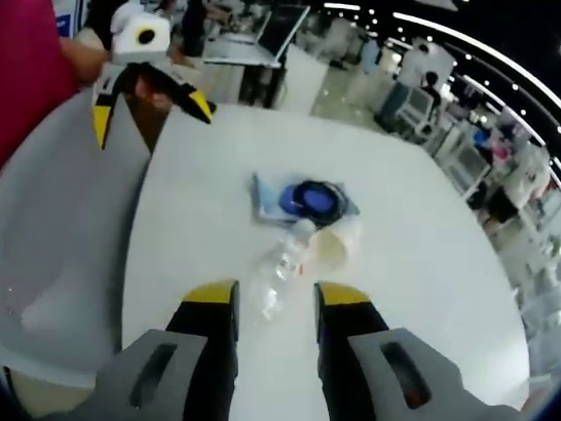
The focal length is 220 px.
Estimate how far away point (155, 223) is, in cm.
30.5
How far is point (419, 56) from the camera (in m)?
2.454
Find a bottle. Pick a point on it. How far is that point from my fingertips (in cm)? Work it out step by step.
Where the fingertips would meet: pixel (294, 276), depth ≈ 12.8 cm
Bottle: pixel (272, 281), depth ≈ 24.6 cm
Ahead = object depth − fingertip depth = 24.6 − 12.8 = 11.8 cm
Right of the fingertips ≈ -1.6 cm
Down from the fingertips ≈ 5.9 cm
Distance = √(ahead² + right² + down²) = √(11.8² + (-1.6)² + 5.9²) = 13.3 cm
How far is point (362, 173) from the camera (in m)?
0.586
